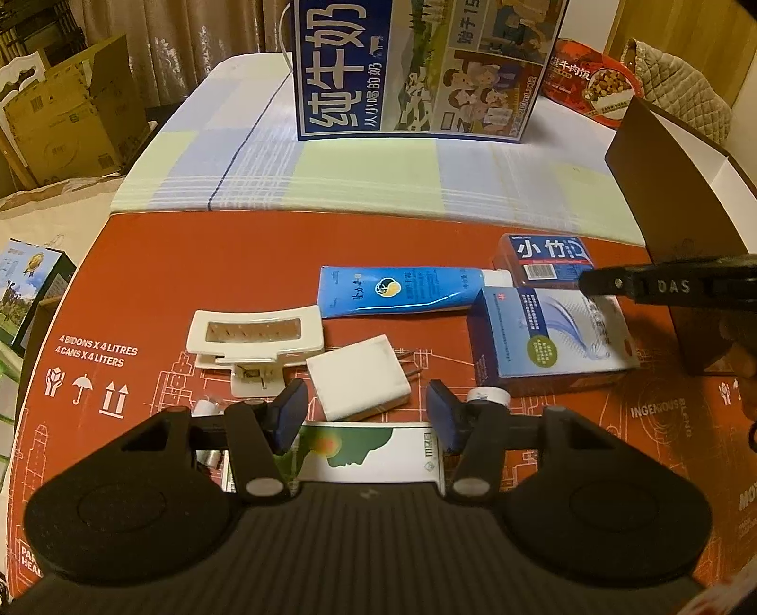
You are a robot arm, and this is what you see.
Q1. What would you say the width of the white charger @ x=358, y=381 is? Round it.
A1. 2 in

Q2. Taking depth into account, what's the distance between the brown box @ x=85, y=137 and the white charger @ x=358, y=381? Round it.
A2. 43 in

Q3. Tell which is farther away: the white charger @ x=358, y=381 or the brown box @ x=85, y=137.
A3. The brown box

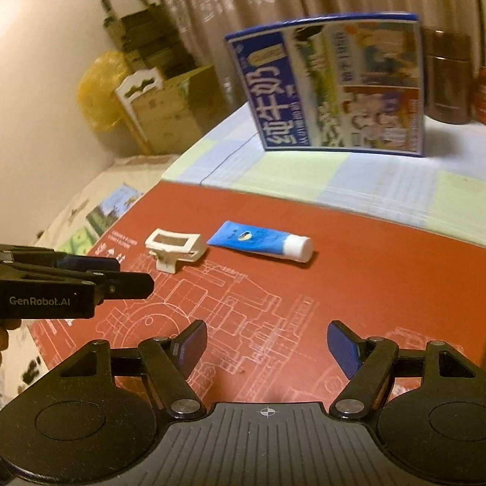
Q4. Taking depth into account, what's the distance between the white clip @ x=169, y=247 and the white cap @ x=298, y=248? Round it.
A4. 6 in

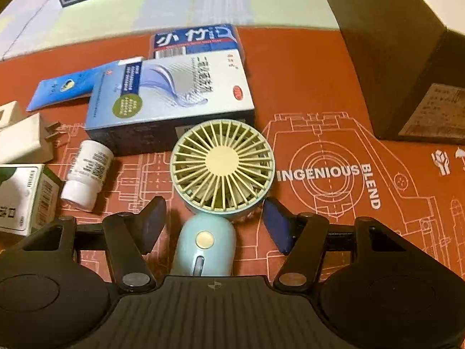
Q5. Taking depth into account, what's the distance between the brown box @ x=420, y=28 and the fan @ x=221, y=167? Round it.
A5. 6 in

